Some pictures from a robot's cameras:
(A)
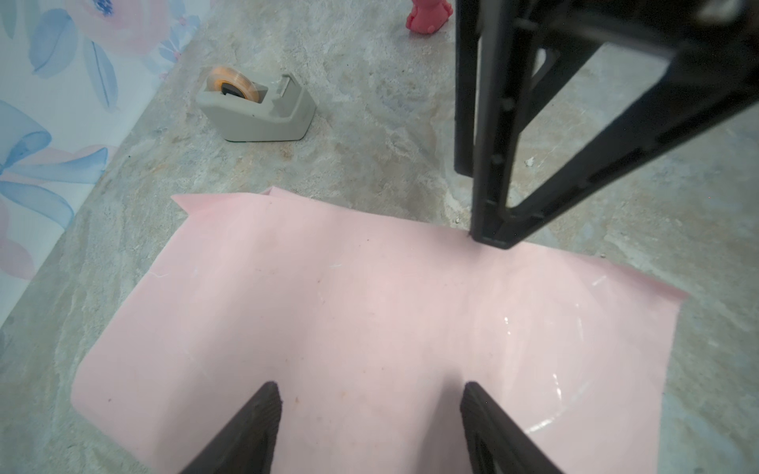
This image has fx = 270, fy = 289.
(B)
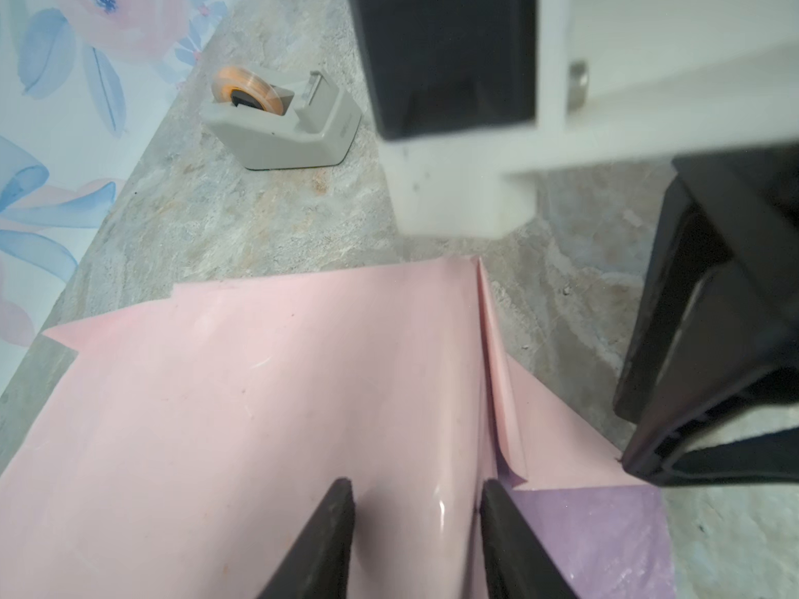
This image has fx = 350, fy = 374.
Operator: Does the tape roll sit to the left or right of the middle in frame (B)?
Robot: left
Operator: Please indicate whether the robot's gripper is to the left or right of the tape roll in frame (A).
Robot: right
